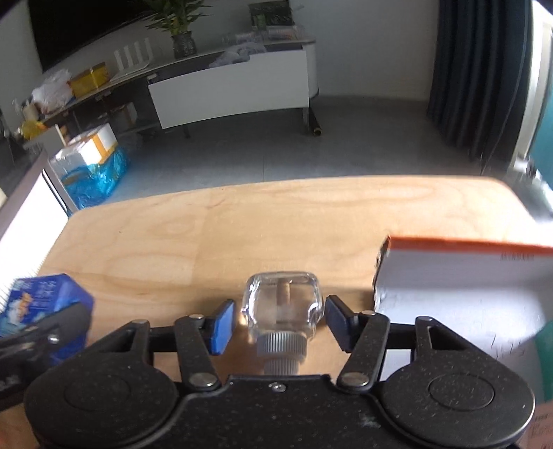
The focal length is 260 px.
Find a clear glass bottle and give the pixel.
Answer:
(282, 307)

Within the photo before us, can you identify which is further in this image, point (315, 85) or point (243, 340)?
point (315, 85)

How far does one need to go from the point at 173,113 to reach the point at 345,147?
2.315 feet

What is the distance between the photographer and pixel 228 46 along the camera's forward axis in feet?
2.879

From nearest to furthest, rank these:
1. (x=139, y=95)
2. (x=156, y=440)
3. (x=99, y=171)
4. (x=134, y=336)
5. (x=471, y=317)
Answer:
(x=156, y=440)
(x=134, y=336)
(x=471, y=317)
(x=99, y=171)
(x=139, y=95)

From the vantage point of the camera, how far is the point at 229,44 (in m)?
0.898

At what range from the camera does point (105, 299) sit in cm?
18.2

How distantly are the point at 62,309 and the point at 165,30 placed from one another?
1.209 m

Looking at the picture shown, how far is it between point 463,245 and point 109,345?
0.589 ft

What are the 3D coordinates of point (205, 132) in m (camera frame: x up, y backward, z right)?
(0.479, -1.273, -0.364)

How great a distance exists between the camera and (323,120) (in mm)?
1223

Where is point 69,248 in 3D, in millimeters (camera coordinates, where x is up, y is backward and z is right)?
(-23, -234, -240)

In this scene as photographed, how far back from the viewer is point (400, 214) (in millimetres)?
213

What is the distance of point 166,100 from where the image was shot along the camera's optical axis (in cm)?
87.0

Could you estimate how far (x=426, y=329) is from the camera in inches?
2.92

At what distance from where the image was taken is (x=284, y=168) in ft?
3.141

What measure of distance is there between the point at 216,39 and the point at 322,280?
4.312 feet

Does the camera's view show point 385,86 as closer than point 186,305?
No
